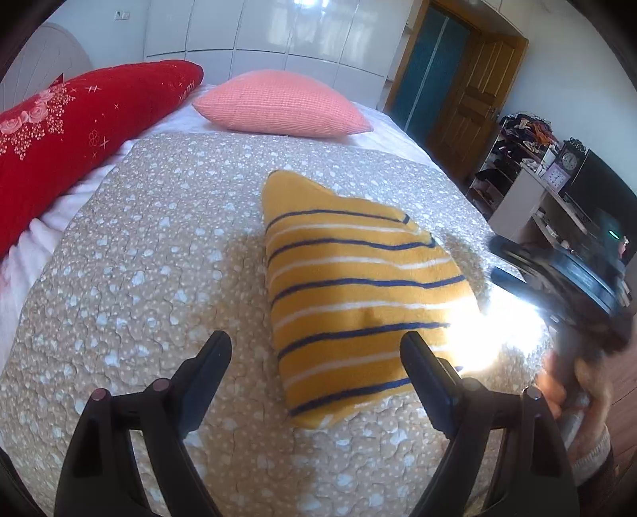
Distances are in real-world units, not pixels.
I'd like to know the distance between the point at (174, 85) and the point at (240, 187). roughly 61.9cm
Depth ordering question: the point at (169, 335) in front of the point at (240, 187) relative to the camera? yes
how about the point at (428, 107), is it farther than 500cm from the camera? no
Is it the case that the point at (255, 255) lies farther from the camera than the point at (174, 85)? no
